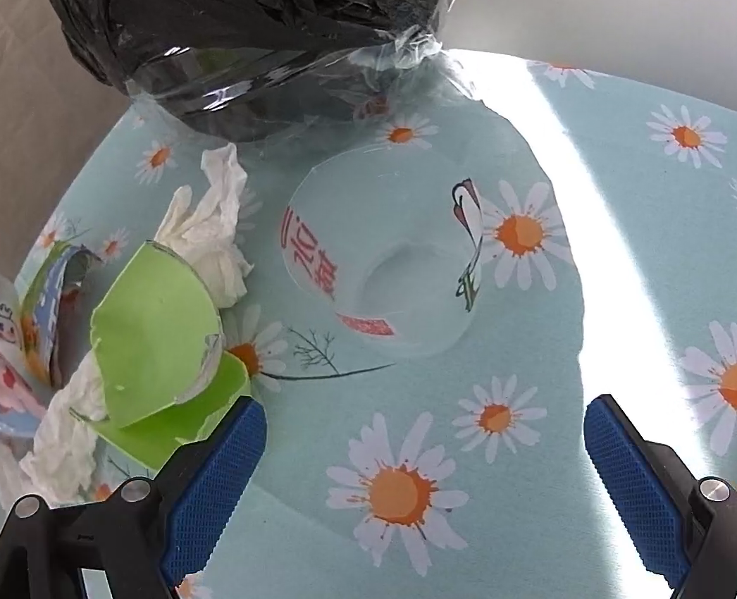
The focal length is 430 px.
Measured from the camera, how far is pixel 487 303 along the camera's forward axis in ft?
0.634

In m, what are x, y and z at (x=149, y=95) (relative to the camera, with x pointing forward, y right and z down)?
(0.199, -0.124, -0.110)

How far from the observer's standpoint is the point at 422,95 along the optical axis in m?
0.268

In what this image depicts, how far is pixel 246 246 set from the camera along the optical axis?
0.830ft

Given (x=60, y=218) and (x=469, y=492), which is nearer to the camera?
(x=469, y=492)

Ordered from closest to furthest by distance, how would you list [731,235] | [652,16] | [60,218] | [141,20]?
[141,20]
[731,235]
[652,16]
[60,218]

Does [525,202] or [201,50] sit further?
[525,202]

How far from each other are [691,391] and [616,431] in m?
0.100

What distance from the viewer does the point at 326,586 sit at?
16.0 centimetres

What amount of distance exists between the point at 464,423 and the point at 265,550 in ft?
0.363

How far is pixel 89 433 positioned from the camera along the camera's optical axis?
0.212 metres

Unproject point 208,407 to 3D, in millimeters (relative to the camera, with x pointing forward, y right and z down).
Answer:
(175, -70, 47)

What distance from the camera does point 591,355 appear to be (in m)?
0.169

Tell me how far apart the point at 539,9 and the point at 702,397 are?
0.314m

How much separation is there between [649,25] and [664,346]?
0.262 meters

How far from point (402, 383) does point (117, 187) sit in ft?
1.046

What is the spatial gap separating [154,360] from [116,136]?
1.064 ft

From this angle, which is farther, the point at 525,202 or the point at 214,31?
the point at 525,202

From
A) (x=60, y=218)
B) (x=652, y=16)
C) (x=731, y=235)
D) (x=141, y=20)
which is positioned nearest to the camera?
(x=141, y=20)

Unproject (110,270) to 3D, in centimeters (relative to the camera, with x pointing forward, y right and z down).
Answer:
(28.9, -19.8, -2.0)

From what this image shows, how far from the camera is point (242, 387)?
188mm

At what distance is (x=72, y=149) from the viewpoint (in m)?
0.531

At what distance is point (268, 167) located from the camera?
27.7 cm
